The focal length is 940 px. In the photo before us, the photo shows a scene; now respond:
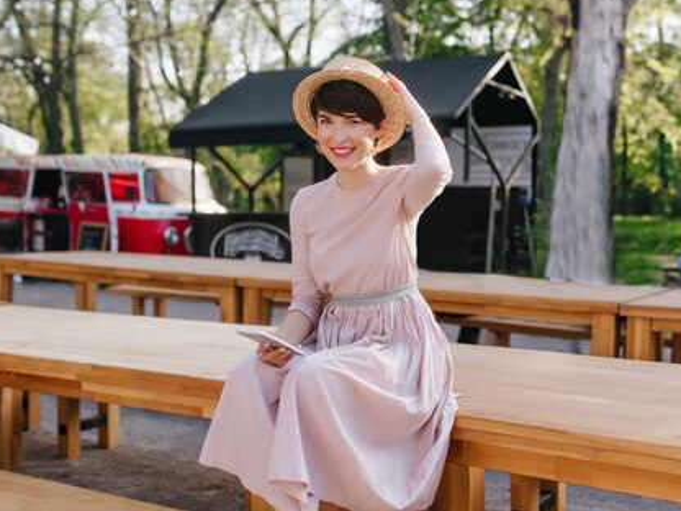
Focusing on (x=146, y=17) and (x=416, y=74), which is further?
(x=146, y=17)

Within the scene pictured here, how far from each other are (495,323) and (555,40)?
11527 mm

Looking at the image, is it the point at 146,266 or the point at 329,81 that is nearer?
the point at 329,81

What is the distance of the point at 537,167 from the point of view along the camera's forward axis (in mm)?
12532

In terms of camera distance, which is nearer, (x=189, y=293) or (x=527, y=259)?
(x=189, y=293)

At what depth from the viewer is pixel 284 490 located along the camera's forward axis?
6.55 feet

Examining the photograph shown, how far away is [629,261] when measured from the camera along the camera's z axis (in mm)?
18097

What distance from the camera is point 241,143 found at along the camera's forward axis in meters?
11.5

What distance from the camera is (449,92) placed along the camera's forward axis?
10407mm

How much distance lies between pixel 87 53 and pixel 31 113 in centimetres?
888

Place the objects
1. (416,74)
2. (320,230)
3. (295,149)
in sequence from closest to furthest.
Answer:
(320,230), (416,74), (295,149)

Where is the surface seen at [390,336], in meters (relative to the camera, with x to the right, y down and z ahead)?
(0.13, 0.20, 2.34)

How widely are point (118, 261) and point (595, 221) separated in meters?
5.86

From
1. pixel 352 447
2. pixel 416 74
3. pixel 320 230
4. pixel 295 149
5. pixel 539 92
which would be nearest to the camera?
pixel 352 447

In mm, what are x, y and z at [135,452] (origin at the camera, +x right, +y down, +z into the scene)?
(-1040, 1001, 4804)

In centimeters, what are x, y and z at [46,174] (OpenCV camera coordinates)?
(-447, -123, 1461)

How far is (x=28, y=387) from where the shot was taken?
10.9ft

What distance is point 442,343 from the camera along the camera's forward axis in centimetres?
241

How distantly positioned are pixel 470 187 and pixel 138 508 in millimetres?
8511

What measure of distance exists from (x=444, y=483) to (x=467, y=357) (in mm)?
430

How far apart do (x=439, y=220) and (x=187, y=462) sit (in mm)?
6730

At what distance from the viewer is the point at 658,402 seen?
2364mm

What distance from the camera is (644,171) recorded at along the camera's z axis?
26.7 m
